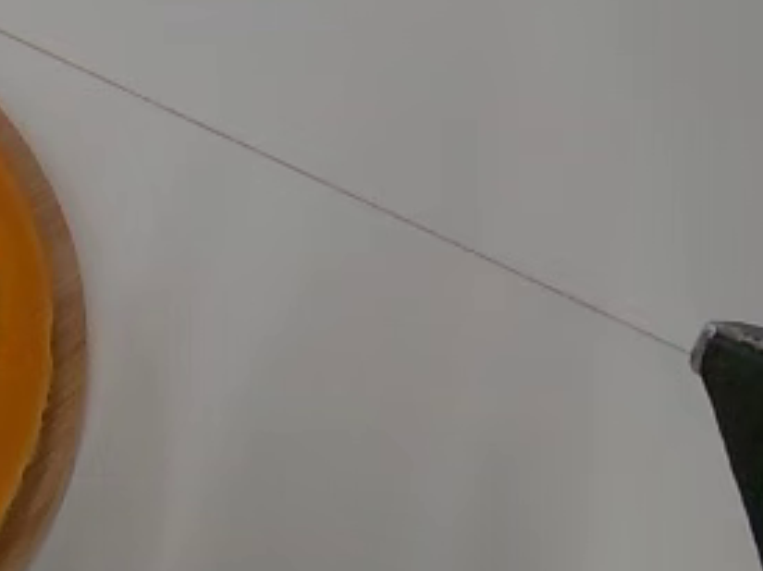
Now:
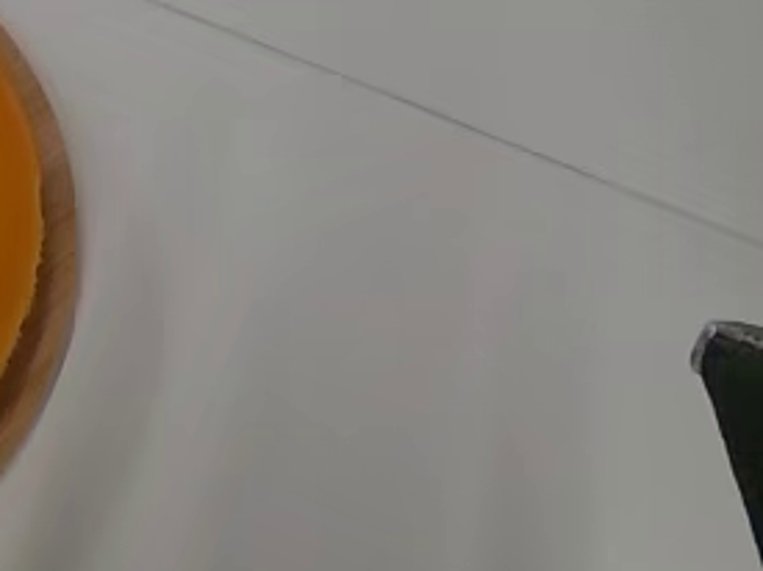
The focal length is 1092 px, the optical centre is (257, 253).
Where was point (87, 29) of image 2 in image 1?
[109, 146]
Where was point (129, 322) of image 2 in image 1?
[132, 465]
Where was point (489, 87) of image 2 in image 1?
[511, 219]
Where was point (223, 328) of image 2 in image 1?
[228, 474]
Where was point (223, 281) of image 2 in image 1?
[230, 422]
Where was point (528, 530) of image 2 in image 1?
out of view
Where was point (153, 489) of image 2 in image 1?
out of view
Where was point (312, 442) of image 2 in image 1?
out of view
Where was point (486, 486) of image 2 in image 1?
out of view
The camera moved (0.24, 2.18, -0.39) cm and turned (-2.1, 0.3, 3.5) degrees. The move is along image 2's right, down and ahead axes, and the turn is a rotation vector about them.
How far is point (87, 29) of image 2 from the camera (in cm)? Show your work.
Match in image 1: (109, 146)
Lens distortion: small
With the camera's turn undone = (109, 146) rotated by (2.1, -0.3, -3.5) degrees = (95, 115)
Parallax in y = 115 − 29 = 86 px
Pixels from centre = 115 − 253 = -138 px
Depth = (focal length × move down − pixels from centre × move ahead) / parallax = (1092 × 2.18 − (-138) × (-0.39)) / 86 = (2380.56 − 53.82) / 86 = 2326.74 / 86 = 27.1 cm
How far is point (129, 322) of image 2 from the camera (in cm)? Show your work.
Match in image 1: (132, 465)
Lens distortion: small
With the camera's turn undone = (132, 465) rotated by (2.1, -0.3, -3.5) degrees = (139, 431)
Parallax in y = 431 − 322 = 109 px
Pixels from centre = 431 − 253 = 178 px
Depth = (focal length × move down − pixels from centre × move ahead) / parallax = (1092 × 2.18 − 178 × (-0.39)) / 109 = (2380.56 − (-69.42)) / 109 = 2449.98 / 109 = 22.5 cm
